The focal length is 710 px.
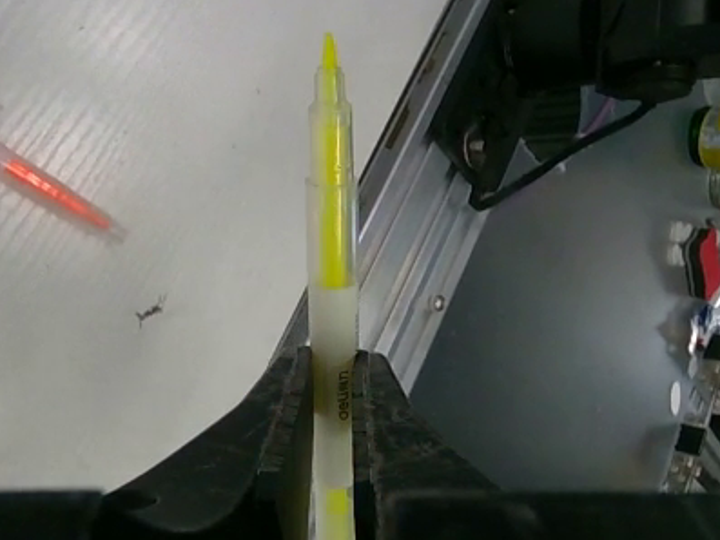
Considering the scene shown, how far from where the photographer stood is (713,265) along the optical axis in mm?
713

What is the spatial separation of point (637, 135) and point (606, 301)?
0.150 meters

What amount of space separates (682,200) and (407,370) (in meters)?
0.419

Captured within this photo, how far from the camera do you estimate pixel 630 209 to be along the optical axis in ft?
2.018

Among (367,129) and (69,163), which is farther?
(367,129)

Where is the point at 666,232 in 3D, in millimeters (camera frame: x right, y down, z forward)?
(292, -35, 673)

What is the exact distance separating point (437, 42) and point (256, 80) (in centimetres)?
13.8

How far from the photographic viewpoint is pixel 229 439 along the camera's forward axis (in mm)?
93

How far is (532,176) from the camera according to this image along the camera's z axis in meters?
0.454

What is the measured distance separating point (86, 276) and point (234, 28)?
0.130 metres

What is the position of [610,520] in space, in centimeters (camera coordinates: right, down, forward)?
(1.2, 1.2, 3.3)

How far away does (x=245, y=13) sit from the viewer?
12.85 inches

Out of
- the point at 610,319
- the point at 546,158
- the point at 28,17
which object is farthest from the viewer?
the point at 610,319

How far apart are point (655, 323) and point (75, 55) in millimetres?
575

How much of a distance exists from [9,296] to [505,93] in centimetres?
31.7

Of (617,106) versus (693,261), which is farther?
(693,261)

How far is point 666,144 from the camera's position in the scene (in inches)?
26.02

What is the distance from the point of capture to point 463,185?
0.447 meters

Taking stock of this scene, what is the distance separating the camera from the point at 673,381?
2.335ft

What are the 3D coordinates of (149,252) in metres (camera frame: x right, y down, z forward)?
(-0.089, -0.007, 0.300)

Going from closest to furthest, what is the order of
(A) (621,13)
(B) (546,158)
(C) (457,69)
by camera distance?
(A) (621,13), (C) (457,69), (B) (546,158)

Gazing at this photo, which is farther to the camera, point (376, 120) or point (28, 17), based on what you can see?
point (376, 120)

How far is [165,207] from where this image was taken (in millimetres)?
304
